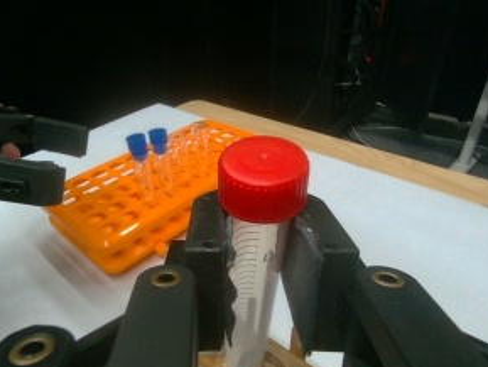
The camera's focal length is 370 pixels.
(1) Estimate the red cap at pixel 262,181's real width, not how big it looks in the image. (in cm) Tell me briefly.
Solution: Maybe 1.8 cm.
(2) distance from camera to the red cap at pixel 262,181? (in cm) Tell me briefly.
Solution: The red cap at pixel 262,181 sits about 6.9 cm away.
(3) For the log: distance between the red cap at pixel 262,181 and the blue cap at pixel 157,132? (in cm) Tell me briefly.
Solution: approx 26.1 cm
